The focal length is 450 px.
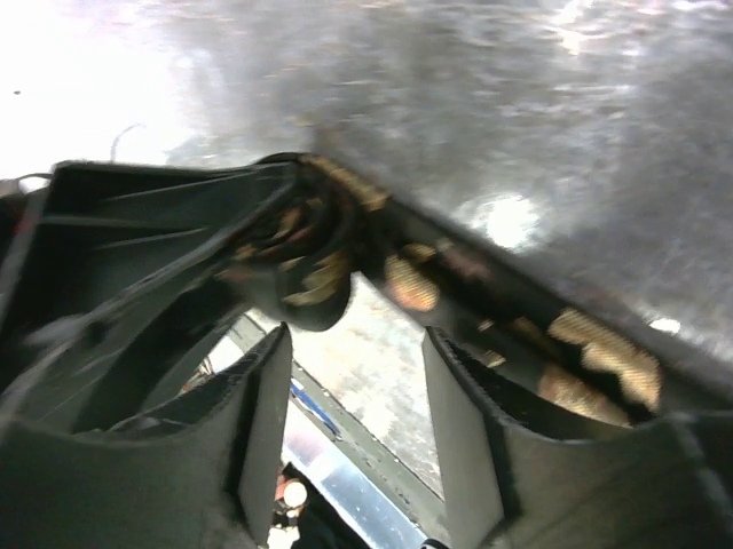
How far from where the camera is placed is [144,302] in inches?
5.24

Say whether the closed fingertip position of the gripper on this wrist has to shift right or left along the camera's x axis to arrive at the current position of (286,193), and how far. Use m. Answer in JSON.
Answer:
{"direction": "left", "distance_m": 0.025}

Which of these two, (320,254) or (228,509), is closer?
(228,509)

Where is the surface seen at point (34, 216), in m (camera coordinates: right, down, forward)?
(-0.101, -0.018, 0.135)

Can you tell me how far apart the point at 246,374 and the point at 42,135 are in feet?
2.609

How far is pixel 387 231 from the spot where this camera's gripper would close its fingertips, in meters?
0.037

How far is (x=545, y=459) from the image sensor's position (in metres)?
0.051

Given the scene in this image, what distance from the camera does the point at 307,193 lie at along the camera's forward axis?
153 millimetres

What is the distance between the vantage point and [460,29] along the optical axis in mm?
95

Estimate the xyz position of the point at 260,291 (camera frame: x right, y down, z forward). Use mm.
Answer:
(-35, 5, 151)

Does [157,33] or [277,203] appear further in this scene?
[157,33]

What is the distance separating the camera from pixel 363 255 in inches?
6.39

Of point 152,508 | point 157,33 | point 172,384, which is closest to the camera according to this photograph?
point 152,508

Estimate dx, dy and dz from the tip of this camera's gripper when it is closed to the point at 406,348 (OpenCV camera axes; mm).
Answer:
(21, 13, 60)

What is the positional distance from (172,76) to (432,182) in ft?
0.518

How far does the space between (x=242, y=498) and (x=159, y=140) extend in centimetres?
26.6

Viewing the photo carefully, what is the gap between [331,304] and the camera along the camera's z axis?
157mm

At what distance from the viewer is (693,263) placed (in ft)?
0.292

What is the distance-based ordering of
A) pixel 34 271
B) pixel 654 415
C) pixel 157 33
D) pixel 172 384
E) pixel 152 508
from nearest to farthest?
pixel 152 508 < pixel 654 415 < pixel 34 271 < pixel 172 384 < pixel 157 33

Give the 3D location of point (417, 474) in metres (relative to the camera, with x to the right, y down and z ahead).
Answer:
(0.038, 0.142, 0.317)

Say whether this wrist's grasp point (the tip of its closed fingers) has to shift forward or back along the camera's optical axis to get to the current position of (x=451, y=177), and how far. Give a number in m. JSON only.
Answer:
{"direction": "back", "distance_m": 0.026}

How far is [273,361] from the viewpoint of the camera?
113 millimetres

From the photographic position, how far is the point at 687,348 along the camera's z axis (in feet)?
0.332

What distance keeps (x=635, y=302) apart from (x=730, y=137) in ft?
0.141

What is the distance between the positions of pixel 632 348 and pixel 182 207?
0.143 meters
